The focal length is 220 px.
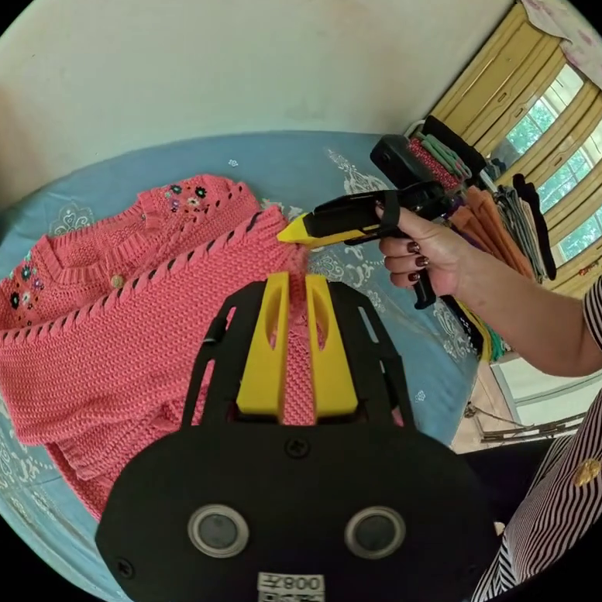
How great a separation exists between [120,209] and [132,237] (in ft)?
0.361

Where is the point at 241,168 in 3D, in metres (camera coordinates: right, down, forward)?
(-0.148, -0.327, 0.461)

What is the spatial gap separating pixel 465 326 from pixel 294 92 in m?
0.931

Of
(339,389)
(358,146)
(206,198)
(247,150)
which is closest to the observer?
(339,389)

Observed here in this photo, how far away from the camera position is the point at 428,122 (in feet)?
2.550

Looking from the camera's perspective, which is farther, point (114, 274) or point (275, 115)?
point (275, 115)

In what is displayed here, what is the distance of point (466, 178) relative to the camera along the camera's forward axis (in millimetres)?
827

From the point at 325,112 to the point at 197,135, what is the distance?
53.1 cm

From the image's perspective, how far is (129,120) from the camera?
29.5cm

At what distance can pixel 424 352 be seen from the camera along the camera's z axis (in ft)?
1.507

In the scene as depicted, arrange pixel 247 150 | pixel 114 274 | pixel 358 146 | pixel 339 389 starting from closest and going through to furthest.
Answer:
pixel 339 389 → pixel 114 274 → pixel 247 150 → pixel 358 146

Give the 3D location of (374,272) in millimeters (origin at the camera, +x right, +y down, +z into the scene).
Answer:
(177, -67, 499)

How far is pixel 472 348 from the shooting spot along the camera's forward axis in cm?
53.9

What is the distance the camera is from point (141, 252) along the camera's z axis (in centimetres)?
27.7

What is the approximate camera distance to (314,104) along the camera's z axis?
0.595 metres

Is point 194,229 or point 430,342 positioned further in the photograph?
point 430,342

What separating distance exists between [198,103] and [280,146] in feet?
0.913

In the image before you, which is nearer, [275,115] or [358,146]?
[275,115]

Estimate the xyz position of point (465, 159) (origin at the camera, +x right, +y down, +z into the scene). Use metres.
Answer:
(0.868, -0.708, 0.778)

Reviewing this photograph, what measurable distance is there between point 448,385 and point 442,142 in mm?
1161

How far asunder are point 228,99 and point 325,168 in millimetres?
363

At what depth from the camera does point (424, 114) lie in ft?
3.315

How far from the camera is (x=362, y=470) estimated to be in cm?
4.5
